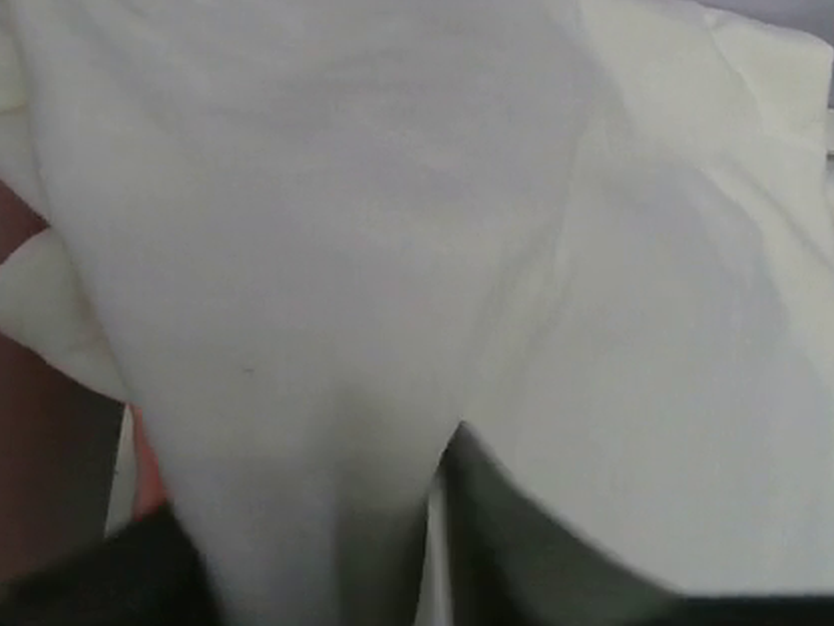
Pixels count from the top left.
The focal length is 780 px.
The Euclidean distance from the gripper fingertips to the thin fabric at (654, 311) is 11 cm.
